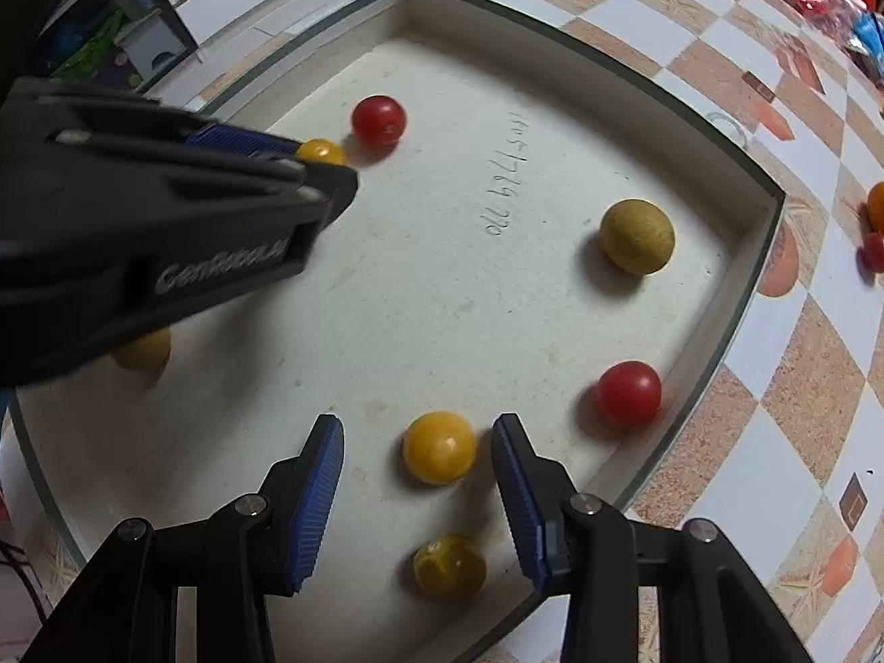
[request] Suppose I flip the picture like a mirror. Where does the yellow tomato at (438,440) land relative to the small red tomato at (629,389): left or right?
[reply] right
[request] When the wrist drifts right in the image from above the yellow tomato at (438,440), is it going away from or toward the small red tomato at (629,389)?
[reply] toward
